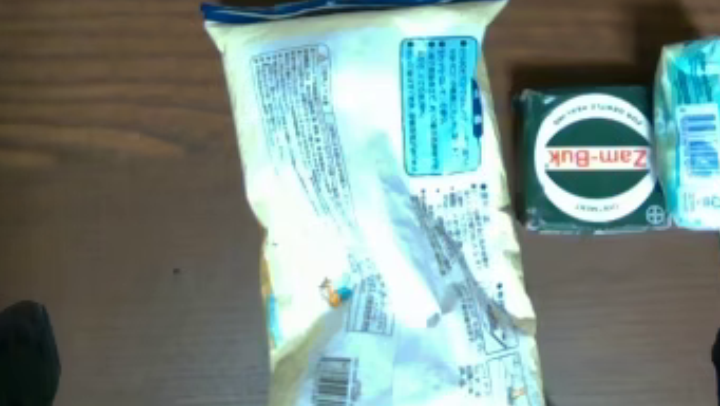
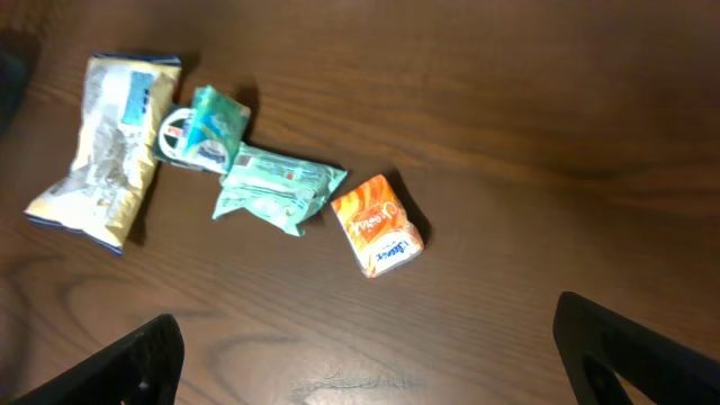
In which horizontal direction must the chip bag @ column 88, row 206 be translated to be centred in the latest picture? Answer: Right
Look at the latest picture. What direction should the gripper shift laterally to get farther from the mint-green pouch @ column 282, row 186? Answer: Right
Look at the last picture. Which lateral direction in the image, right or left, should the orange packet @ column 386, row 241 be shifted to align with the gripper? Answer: Left
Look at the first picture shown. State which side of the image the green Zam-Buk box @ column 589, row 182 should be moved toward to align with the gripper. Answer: Left
